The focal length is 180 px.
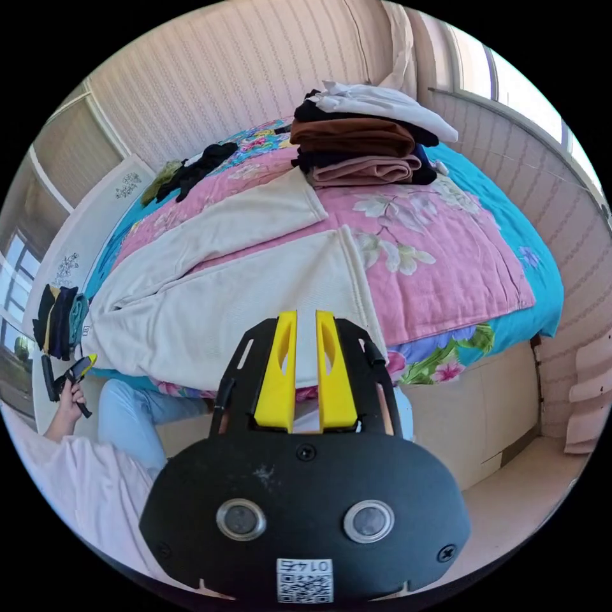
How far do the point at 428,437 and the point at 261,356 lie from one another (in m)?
0.818

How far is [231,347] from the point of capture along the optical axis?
0.825 ft

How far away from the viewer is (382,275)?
0.245 meters

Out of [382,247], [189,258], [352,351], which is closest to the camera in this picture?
[352,351]

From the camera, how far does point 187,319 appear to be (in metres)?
0.285

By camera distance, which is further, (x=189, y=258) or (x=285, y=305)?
(x=189, y=258)

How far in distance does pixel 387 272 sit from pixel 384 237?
0.074 metres

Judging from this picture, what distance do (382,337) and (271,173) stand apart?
0.548 m

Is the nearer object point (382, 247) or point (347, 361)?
point (347, 361)

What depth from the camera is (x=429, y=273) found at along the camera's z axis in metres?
0.226

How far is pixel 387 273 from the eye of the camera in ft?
0.800

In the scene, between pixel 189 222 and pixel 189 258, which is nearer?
pixel 189 258

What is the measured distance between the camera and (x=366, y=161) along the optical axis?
0.284 metres

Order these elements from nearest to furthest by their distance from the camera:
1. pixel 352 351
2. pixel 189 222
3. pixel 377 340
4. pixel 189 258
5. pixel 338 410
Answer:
pixel 338 410
pixel 352 351
pixel 377 340
pixel 189 258
pixel 189 222

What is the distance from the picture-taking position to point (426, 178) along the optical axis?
29.8 centimetres

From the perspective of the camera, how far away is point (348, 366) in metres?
0.077

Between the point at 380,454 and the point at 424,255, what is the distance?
0.289m

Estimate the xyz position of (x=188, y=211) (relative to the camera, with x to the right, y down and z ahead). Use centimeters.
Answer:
(-42.5, -36.0, 49.4)

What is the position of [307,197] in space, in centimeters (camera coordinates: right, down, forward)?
(0.0, -24.4, 33.5)

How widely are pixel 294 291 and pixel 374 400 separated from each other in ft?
0.666

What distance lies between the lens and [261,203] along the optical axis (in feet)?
1.209

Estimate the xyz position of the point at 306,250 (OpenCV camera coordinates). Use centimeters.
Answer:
(-0.1, -9.7, 27.1)
